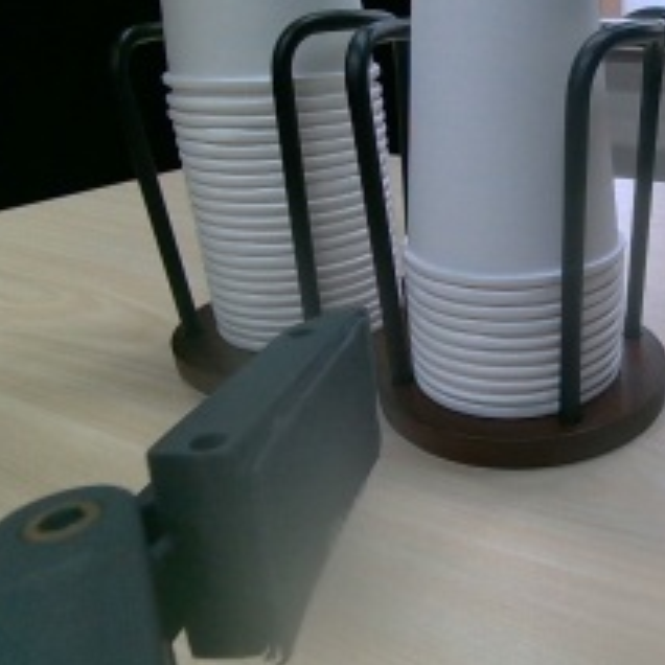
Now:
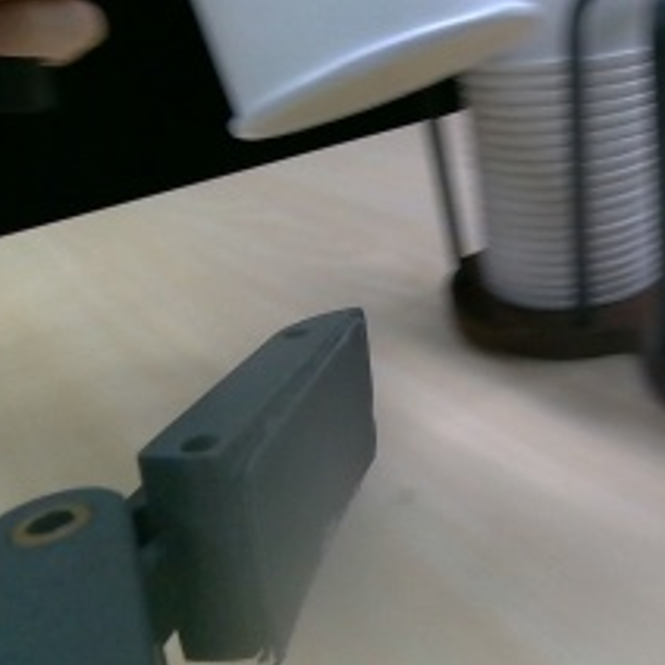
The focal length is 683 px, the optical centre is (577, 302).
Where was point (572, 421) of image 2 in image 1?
hidden
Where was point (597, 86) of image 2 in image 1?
[311, 126]
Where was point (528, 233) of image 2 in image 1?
[254, 275]
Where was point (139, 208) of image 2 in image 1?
out of view
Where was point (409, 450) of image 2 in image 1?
hidden
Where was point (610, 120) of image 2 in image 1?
[326, 161]
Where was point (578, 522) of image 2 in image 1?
hidden
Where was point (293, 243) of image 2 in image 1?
out of view
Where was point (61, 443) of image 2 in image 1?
out of view
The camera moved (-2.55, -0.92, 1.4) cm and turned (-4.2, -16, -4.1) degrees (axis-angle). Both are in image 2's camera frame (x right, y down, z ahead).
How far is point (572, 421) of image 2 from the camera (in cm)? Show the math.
Same point in image 1: hidden, so can't triangulate
Depth by eye: about 22.6 cm
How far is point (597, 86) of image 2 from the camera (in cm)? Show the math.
Same point in image 1: (311, 126)
Lens distortion: small
Without the rotation = (311, 126) rotated by (4.2, 16, 4.1) degrees = (525, 73)
Disparity in x = 525 - 597 = -72 px
Pixels from centre = 525 - 577 = -52 px
Depth = (focal length * move right - pixels from centre * move ahead) / disparity = (683 * (-2.55) - (-52) * 1.4) / (-72) = (-1741.65 - (-72.8)) / (-72) = -1668.85 / (-72) = 23.2 cm
